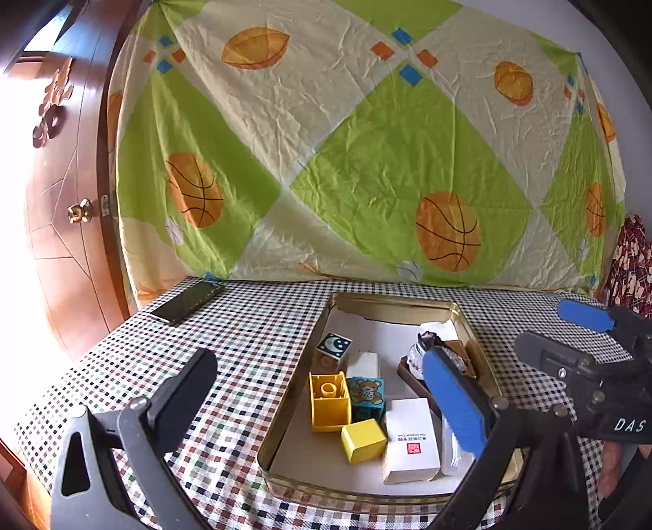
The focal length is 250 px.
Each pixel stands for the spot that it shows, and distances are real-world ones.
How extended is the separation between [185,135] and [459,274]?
2.083ft

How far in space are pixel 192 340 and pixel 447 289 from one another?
49.9 centimetres

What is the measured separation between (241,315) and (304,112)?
37.2cm

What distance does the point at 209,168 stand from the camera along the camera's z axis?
0.42 metres

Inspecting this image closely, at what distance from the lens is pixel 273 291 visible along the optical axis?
48.8cm

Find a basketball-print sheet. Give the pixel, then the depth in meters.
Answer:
(367, 163), 0.401 meters

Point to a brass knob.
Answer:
(80,212)

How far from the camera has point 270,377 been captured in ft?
0.89

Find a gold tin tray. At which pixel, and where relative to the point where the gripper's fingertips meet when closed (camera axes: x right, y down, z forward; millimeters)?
[391,300], offset (110, -2, 232)

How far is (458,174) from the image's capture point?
15.28 inches

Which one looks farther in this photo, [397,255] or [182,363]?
[397,255]

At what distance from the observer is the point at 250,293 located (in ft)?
1.57

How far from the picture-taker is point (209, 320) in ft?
1.24

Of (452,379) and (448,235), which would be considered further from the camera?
(448,235)

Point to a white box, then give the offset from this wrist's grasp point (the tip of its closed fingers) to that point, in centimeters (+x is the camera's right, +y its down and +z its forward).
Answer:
(412, 444), offset (7.2, 9.3, 2.0)

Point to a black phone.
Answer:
(188, 302)

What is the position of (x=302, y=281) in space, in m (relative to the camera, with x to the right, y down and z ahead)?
(-0.034, 0.007, 0.528)

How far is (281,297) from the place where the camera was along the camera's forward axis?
46.8 cm

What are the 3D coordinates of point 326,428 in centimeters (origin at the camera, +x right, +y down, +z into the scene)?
(0.6, 12.5, 18.1)

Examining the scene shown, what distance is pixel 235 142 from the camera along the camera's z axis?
414 mm

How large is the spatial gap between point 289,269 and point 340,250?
0.364ft

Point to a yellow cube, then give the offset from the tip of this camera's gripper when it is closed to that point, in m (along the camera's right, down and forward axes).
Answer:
(363, 440), offset (0.033, 0.086, 0.025)

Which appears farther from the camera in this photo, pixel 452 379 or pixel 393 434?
pixel 393 434
